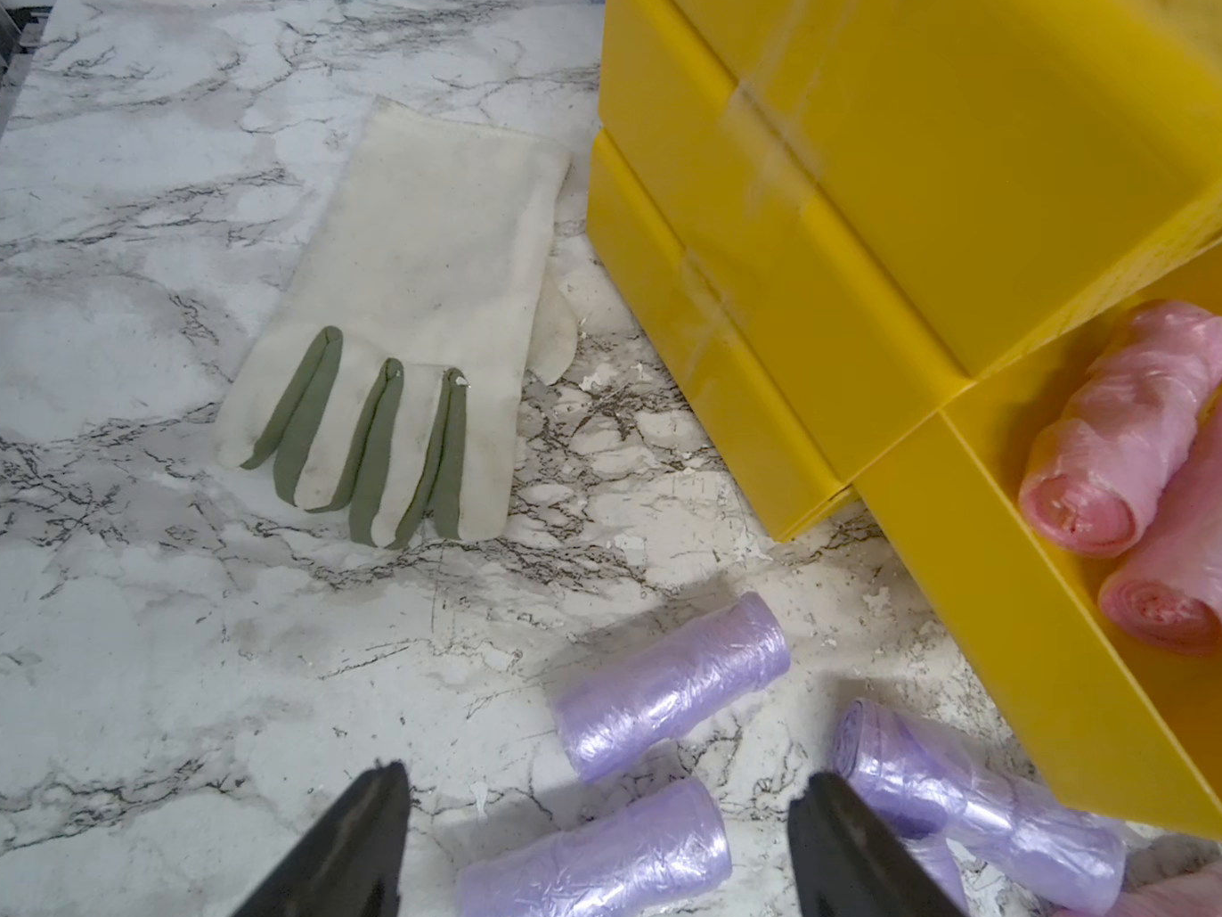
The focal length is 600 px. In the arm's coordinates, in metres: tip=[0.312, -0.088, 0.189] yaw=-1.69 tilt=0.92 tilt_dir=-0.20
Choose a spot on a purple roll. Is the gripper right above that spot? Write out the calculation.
Purple roll: at (564, 888)
Where the gripper would land: (550, 774)
Gap right in the picture ≈ 0.004 m
Gap up in the picture ≈ -0.034 m
Picture right, in the arm's axes = (cos(yaw), sin(yaw)) = (cos(-1.69), sin(-1.69)) = (-0.119, -0.993)
Picture up, in the arm's axes = (-sin(yaw), cos(yaw)) = (0.993, -0.119)
Move = gap right * picture right + gap up * picture up = 0.004 * (-0.119, -0.993) + (-0.034) * (0.993, -0.119) = (-0.034, 0.000) m
Target = tip + move = (0.312, -0.088) + (-0.034, 0.000) = (0.278, -0.088) m
Length of the move = sqrt((-0.034)^2 + 0.000^2) = 0.034 m
Lined up (within 0.02 m)? 0.034 >= 0.02, so no
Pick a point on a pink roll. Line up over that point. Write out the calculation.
Pink roll: at (1104, 461)
Where the gripper would land: (550, 774)
Gap right in the picture ≈ 0.186 m
Gap up in the picture ≈ 0.093 m
Picture right, in the arm's axes = (cos(yaw), sin(yaw)) = (cos(-1.69), sin(-1.69)) = (-0.119, -0.993)
Picture up, in the arm's axes = (-sin(yaw), cos(yaw)) = (0.993, -0.119)
Move = gap right * picture right + gap up * picture up = 0.186 * (-0.119, -0.993) + 0.093 * (0.993, -0.119) = (0.070, -0.196) m
Target = tip + move = (0.312, -0.088) + (0.070, -0.196) = (0.382, -0.284) m
Length of the move = sqrt(0.070^2 + (-0.196)^2) = 0.208 m
Already lined up (within 0.02 m)? 0.208 >= 0.02, so no
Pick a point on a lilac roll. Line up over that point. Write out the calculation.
Lilac roll: at (908, 765)
Where the gripper would land: (550, 774)
Gap right in the picture ≈ 0.142 m
Gap up in the picture ≈ 0.003 m
Picture right, in the arm's axes = (cos(yaw), sin(yaw)) = (cos(-1.69), sin(-1.69)) = (-0.119, -0.993)
Picture up, in the arm's axes = (-sin(yaw), cos(yaw)) = (0.993, -0.119)
Move = gap right * picture right + gap up * picture up = 0.142 * (-0.119, -0.993) + 0.003 * (0.993, -0.119) = (-0.014, -0.141) m
Target = tip + move = (0.312, -0.088) + (-0.014, -0.141) = (0.298, -0.229) m
Length of the move = sqrt((-0.014)^2 + (-0.141)^2) = 0.142 m
Already lined up (within 0.02 m)? 0.142 >= 0.02, so no
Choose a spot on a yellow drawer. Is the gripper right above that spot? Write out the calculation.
Yellow drawer: at (784, 476)
Where the gripper would land: (550, 774)
Gap right in the picture ≈ 0.098 m
Gap up in the picture ≈ 0.110 m
Picture right, in the arm's axes = (cos(yaw), sin(yaw)) = (cos(-1.69), sin(-1.69)) = (-0.119, -0.993)
Picture up, in the arm's axes = (-sin(yaw), cos(yaw)) = (0.993, -0.119)
Move = gap right * picture right + gap up * picture up = 0.098 * (-0.119, -0.993) + 0.110 * (0.993, -0.119) = (0.098, -0.110) m
Target = tip + move = (0.312, -0.088) + (0.098, -0.110) = (0.410, -0.198) m
Length of the move = sqrt(0.098^2 + (-0.110)^2) = 0.147 m
Lined up (within 0.02 m)? 0.147 >= 0.02, so no
